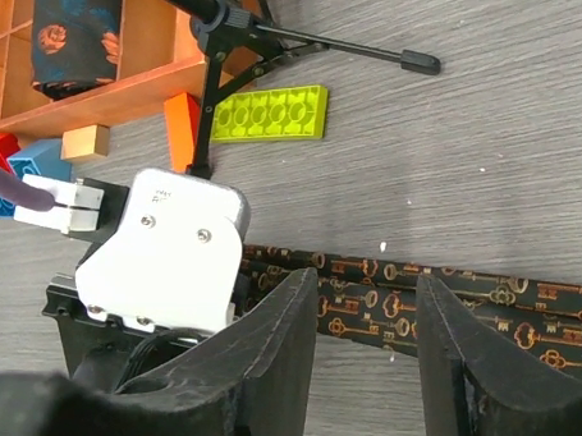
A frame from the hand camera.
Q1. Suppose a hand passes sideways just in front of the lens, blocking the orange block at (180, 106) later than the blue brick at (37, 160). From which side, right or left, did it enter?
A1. Left.

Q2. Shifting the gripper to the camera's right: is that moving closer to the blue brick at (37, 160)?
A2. No.

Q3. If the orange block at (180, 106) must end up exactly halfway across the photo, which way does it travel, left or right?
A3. Right.

